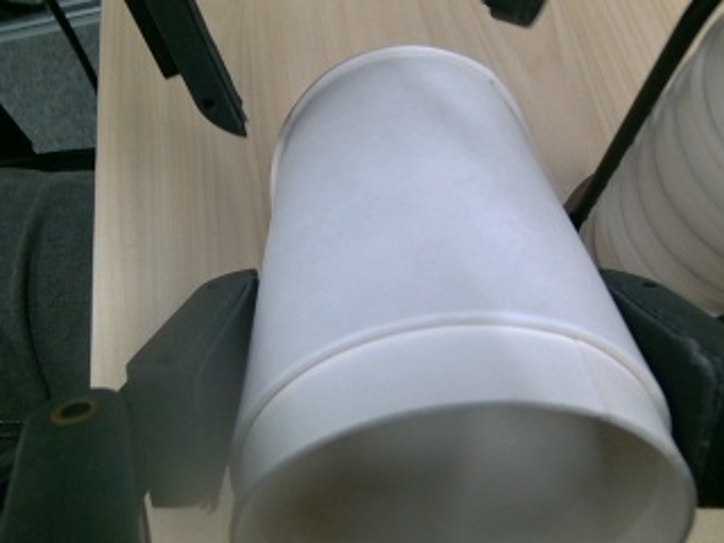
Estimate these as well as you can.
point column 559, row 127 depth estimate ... 10.0 inches
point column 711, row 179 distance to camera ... 4.9 inches
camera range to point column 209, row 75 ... 4.5 inches
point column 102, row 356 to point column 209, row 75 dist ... 6.3 inches
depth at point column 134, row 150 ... 10.4 inches
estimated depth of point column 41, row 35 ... 44.4 inches
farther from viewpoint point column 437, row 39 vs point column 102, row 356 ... Point column 437, row 39
